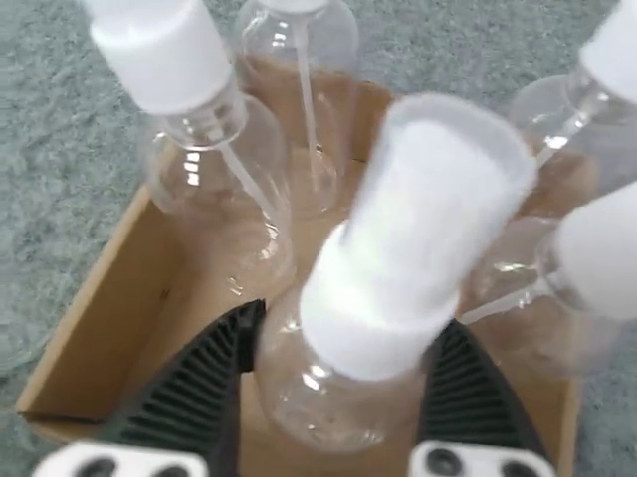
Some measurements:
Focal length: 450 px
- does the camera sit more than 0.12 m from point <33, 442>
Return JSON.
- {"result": true}
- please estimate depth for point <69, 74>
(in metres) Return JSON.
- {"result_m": 0.265}
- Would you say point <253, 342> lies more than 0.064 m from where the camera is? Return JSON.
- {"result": true}
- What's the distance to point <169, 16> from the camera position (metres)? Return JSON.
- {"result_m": 0.092}
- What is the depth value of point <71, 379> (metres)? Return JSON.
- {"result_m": 0.163}
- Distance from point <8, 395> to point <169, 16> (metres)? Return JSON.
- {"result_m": 0.169}
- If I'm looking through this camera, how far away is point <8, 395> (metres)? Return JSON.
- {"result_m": 0.180}
